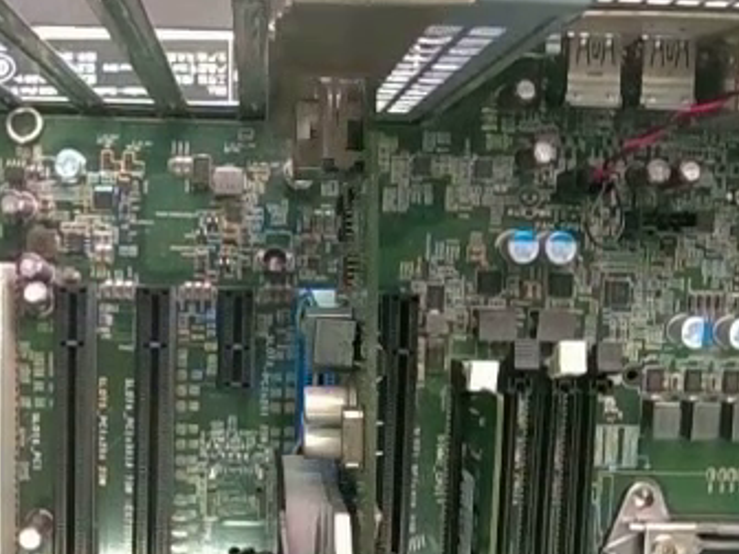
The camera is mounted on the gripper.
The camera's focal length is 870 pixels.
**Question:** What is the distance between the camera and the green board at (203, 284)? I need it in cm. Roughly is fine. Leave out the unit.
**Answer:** 22

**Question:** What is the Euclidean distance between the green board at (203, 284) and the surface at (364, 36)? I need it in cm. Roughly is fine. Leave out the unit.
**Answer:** 10

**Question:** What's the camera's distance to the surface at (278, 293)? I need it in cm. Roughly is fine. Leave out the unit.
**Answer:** 22

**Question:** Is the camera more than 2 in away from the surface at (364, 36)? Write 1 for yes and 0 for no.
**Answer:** 1

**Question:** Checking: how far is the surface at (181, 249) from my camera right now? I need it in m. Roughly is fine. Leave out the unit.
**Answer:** 0.22

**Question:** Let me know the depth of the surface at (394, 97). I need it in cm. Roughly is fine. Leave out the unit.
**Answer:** 19

